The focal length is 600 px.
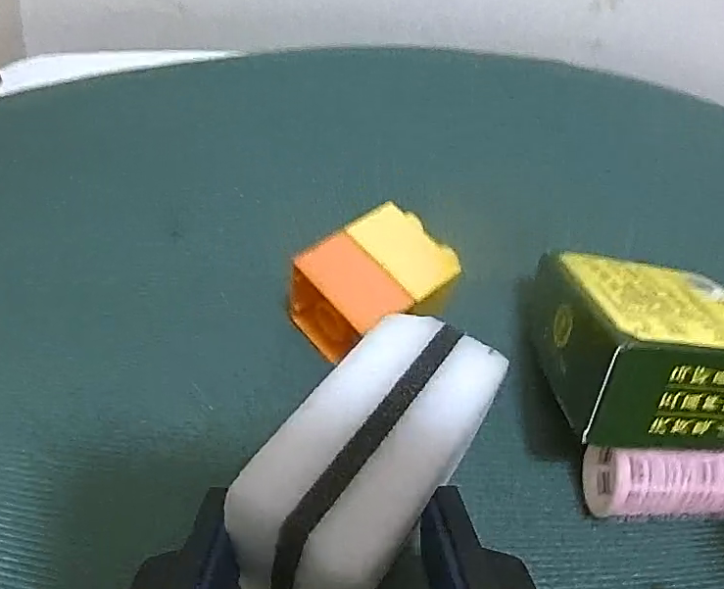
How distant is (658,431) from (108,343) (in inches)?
6.04

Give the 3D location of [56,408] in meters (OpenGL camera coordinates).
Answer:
(-0.086, -0.031, -0.152)

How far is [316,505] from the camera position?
0.268 ft

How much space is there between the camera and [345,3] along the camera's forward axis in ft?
1.54

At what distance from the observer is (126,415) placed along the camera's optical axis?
15.4 centimetres

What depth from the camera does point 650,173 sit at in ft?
0.78

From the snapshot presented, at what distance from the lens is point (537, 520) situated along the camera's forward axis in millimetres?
145

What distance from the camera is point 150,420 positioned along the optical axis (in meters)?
0.15

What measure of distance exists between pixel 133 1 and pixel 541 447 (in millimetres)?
480

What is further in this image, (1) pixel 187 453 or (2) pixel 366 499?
(1) pixel 187 453

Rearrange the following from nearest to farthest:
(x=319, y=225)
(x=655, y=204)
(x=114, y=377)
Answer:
1. (x=114, y=377)
2. (x=319, y=225)
3. (x=655, y=204)

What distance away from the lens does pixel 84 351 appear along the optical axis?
0.17 m

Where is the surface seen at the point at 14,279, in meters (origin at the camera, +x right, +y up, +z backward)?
(-0.119, 0.007, -0.182)

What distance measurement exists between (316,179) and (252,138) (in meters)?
0.04

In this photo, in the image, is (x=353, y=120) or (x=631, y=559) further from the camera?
(x=353, y=120)

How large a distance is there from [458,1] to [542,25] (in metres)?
0.08

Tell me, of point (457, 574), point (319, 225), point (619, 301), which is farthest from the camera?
point (319, 225)

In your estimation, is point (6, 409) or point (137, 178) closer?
point (6, 409)

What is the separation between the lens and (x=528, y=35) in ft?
1.63

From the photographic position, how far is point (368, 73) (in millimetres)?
251

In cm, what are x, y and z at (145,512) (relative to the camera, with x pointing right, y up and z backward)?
(-5.4, -5.4, -13.6)

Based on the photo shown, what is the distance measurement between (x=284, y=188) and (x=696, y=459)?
160 mm

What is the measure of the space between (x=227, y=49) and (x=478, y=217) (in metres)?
0.37
